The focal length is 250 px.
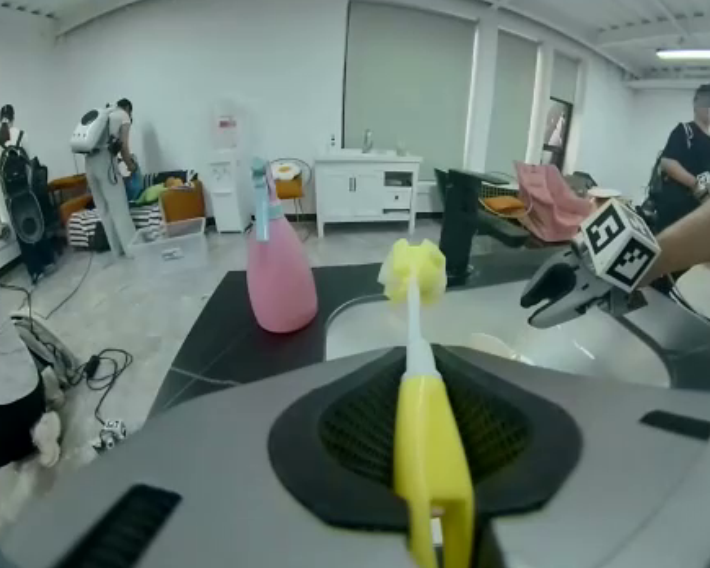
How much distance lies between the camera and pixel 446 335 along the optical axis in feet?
1.09

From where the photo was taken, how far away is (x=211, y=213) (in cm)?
269.5

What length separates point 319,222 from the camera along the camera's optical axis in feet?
7.68

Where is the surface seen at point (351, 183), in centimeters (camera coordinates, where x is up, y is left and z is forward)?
(90.8, 5.5, 214.2)

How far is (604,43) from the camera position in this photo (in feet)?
3.61

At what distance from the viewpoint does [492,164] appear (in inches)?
102.80

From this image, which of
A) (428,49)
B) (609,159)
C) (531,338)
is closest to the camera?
(531,338)

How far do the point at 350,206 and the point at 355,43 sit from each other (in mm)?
1795

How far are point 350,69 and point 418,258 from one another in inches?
112.79

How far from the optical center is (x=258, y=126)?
2.22 meters

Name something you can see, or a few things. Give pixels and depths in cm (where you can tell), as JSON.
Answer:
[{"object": "yellow brush", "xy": [417, 320]}, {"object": "pink spray bottle", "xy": [281, 283], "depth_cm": 29.2}]

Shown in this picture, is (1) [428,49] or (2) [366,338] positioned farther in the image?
(1) [428,49]

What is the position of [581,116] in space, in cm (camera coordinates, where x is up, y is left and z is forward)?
(234.7, -323.2, 203.2)

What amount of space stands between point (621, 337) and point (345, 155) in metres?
2.21

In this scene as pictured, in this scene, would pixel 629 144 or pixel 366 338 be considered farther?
pixel 629 144

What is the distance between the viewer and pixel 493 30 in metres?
1.56

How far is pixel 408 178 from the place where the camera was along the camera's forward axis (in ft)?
7.03

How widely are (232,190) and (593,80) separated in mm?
5089
